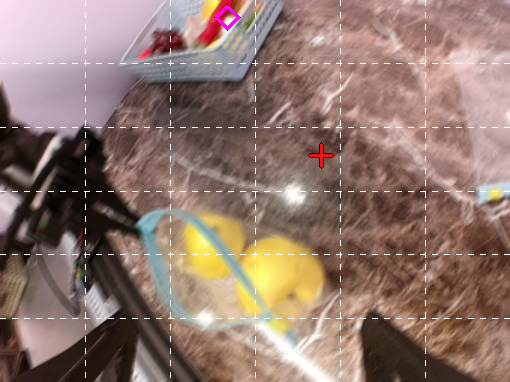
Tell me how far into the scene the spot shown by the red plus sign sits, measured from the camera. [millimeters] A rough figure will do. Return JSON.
{"value_mm": 301}
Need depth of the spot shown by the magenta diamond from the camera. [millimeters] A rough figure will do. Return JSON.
{"value_mm": 379}
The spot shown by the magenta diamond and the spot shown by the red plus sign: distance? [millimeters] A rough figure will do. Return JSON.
{"value_mm": 279}
